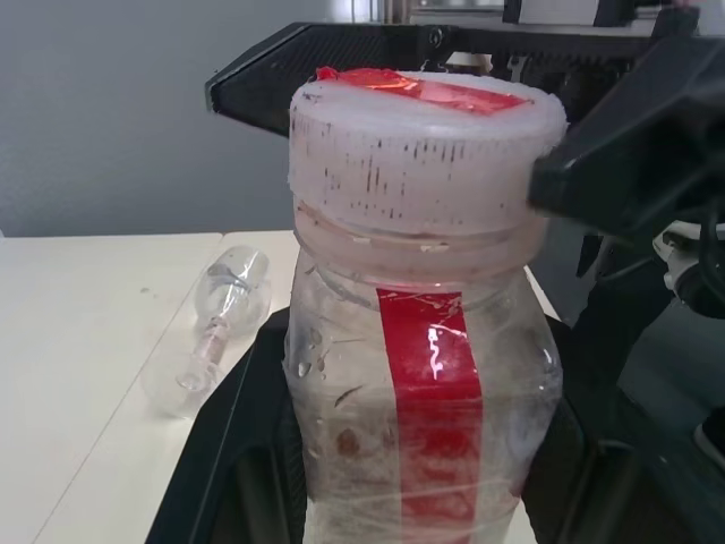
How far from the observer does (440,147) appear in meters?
0.053

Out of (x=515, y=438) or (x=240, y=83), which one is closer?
(x=515, y=438)

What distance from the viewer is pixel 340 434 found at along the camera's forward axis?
62 millimetres

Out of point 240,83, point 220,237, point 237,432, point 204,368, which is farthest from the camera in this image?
point 220,237

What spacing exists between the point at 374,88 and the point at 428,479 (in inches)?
2.28

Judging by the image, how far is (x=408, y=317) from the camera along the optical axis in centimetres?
6.0

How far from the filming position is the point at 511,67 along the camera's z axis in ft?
0.363

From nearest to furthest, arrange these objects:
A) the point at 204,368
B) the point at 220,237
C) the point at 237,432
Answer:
the point at 237,432 < the point at 204,368 < the point at 220,237

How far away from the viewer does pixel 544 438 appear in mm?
65

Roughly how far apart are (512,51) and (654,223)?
6.7cm

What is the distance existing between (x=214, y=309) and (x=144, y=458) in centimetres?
13.0

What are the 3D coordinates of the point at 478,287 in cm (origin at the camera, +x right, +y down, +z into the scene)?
(1.6, 0.2, 6.1)

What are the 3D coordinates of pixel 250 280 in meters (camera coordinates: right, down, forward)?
(-0.107, 0.005, 0.421)

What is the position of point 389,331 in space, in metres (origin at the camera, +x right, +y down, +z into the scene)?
(0.003, 0.008, 0.061)

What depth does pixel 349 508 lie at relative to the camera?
0.069m

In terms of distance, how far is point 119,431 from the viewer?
330 mm

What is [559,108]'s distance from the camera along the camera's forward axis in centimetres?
6.1

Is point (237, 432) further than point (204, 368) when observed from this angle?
No

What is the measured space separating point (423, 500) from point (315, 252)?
0.041 m

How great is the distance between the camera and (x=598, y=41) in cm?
9.8

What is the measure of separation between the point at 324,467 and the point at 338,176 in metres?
0.042
